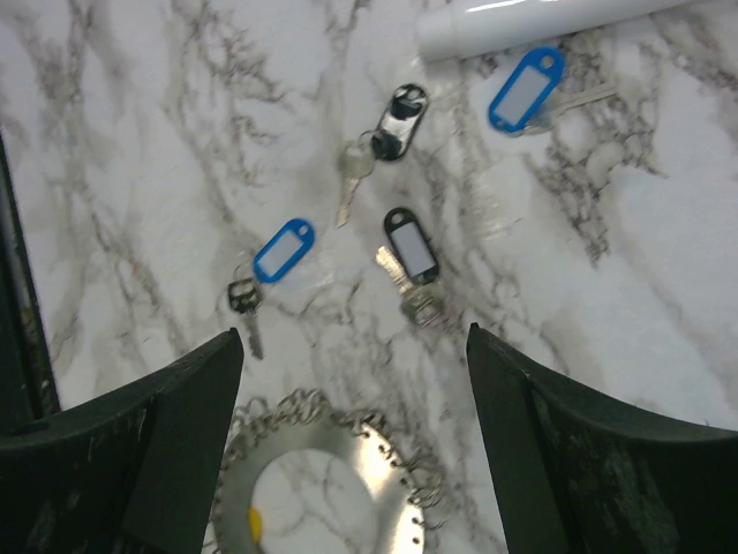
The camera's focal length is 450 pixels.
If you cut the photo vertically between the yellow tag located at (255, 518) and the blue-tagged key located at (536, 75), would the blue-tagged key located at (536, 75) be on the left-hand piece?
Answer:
No
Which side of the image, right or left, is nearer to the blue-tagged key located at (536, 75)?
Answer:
Right
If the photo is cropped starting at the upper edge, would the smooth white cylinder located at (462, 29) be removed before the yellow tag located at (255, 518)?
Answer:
Yes
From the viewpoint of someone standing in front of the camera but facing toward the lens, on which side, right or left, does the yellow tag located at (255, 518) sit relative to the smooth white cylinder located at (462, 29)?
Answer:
Right
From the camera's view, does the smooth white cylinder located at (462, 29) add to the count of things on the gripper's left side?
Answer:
No
